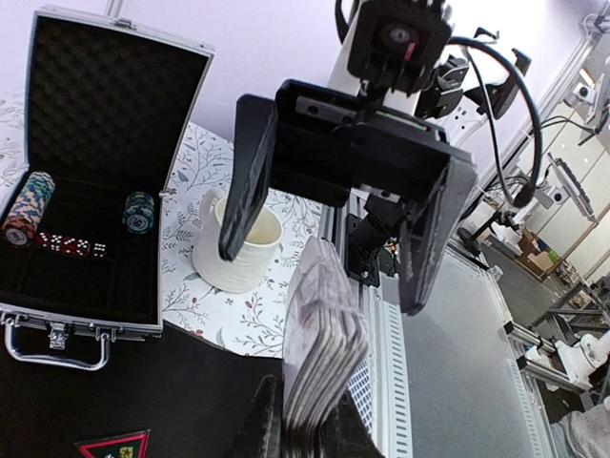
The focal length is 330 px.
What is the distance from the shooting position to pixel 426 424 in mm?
366

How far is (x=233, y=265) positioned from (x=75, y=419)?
23.5 cm

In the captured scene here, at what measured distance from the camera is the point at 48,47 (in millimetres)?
233

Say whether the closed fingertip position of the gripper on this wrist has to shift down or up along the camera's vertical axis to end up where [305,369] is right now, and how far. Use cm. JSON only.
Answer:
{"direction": "up", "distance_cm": 2.0}

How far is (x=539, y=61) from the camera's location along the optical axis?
0.60 m

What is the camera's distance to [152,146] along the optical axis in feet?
1.21

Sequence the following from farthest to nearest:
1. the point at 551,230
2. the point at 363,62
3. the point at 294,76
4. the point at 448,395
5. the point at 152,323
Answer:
the point at 551,230, the point at 294,76, the point at 448,395, the point at 152,323, the point at 363,62

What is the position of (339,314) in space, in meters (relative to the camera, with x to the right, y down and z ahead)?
(0.009, 0.020, 0.072)

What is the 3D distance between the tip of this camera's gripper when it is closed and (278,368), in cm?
24.7

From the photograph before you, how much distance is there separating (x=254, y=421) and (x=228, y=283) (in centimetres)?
32.4

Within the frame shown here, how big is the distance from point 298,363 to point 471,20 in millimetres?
803

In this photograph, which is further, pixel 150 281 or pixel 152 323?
pixel 150 281

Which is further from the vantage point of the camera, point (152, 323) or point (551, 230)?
point (551, 230)

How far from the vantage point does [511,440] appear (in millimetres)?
398

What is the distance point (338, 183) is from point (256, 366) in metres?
0.23

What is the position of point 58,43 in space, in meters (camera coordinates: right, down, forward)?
(-0.254, -0.190, 0.236)

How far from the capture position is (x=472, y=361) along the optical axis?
0.52 metres

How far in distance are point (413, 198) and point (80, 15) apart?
1.134 feet

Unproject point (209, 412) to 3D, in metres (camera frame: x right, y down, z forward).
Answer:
(-0.088, 0.177, 0.265)

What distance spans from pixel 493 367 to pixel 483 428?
6.77 inches

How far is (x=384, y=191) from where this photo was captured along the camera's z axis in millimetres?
192

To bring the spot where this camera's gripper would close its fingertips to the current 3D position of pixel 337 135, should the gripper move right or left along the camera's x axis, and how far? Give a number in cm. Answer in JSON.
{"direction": "right", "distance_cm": 1.9}

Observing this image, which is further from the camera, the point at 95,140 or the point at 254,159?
the point at 95,140

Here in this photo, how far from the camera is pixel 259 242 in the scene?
414mm

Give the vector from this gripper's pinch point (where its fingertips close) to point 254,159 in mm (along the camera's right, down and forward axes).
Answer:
(-22, -81, 47)

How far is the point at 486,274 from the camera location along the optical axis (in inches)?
34.96

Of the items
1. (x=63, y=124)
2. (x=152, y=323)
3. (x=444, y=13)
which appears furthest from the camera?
(x=63, y=124)
